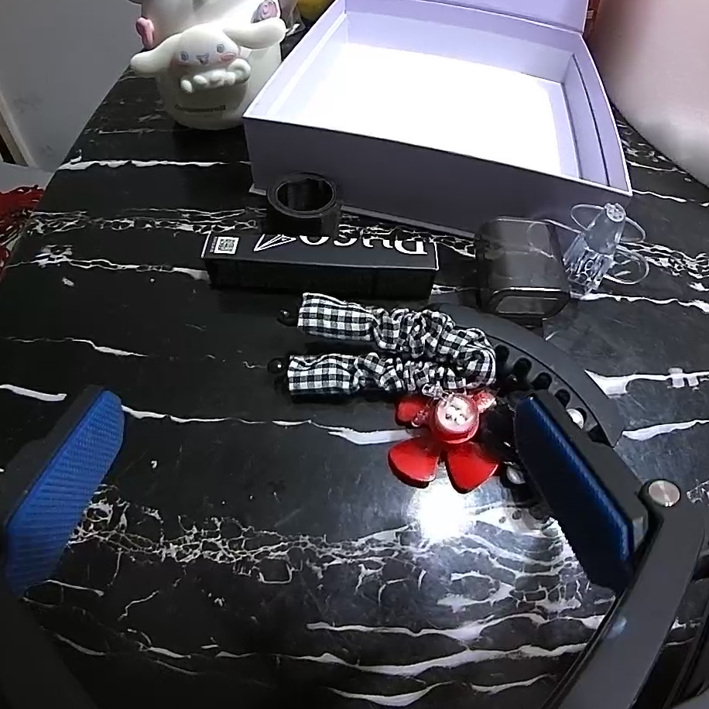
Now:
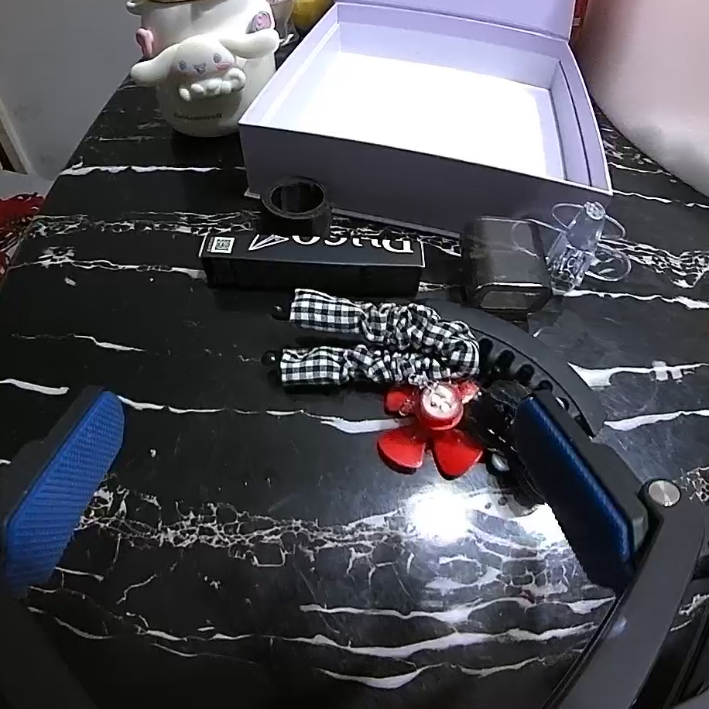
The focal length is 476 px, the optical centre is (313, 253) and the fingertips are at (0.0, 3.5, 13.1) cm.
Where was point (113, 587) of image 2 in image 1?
[114, 602]
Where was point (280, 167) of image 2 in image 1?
[286, 162]
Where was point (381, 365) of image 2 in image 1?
[393, 374]
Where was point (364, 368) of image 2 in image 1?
[375, 377]
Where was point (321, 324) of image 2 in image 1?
[331, 331]
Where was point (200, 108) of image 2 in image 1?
[202, 100]
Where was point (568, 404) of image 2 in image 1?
[586, 414]
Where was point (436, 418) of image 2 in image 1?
[451, 431]
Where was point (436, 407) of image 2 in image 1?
[452, 420]
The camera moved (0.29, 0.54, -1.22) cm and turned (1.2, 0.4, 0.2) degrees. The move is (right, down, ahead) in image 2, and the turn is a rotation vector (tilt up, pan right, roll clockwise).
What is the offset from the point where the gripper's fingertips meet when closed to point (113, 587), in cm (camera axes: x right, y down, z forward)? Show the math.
Same point in image 1: (114, 602)
Lens distortion: too large to triangulate
Estimated depth: about 15.9 cm
Right of the camera: about -8.9 cm
Down from the camera: about 14.8 cm
Offset = (right, down, depth) - fingertips = (-8.9, 14.8, 15.9) - (0.0, 3.5, 13.1) = (-8.9, 11.3, 2.8) cm
Is that point where the fingertips would close? no
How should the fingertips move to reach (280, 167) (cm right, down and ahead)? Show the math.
Same point in image 1: (286, 162)
Lens distortion: small
Without the rotation = (286, 162) rotated by (-1.2, -0.4, -0.2) degrees = (282, 172)
Shift in y = 172 - 167 = 5 px, too small to triangulate
Estimated depth: about 29.0 cm
Right of the camera = (x - centre x) * depth / focal length = (280 - 313) * 29.0 / 476 = -2.0 cm
Down from the camera = (y - centre y) * depth / focal length = (167 - 253) * 29.0 / 476 = -5.2 cm
Offset = (right, down, depth) - fingertips = (-2.0, -5.2, 29.0) - (0.0, 3.5, 13.1) = (-2.0, -8.7, 15.9) cm
Is that point where the fingertips would close? no
